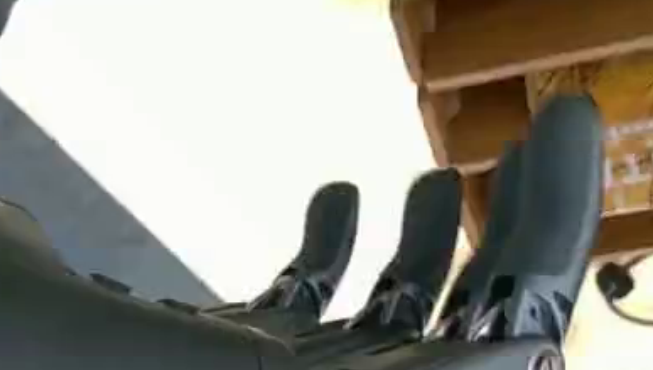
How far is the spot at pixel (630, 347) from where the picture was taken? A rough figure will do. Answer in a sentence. The spot at pixel (630, 347) is at a depth of 52 cm.
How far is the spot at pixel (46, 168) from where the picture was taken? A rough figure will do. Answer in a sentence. The spot at pixel (46, 168) is at a depth of 169 cm.
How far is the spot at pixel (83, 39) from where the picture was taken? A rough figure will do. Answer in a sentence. The spot at pixel (83, 39) is at a depth of 34 cm.
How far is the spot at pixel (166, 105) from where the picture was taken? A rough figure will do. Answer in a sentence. The spot at pixel (166, 105) is at a depth of 37 cm.
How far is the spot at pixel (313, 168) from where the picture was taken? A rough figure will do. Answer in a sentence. The spot at pixel (313, 168) is at a depth of 39 cm.
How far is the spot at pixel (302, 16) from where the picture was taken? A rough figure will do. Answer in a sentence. The spot at pixel (302, 16) is at a depth of 32 cm.
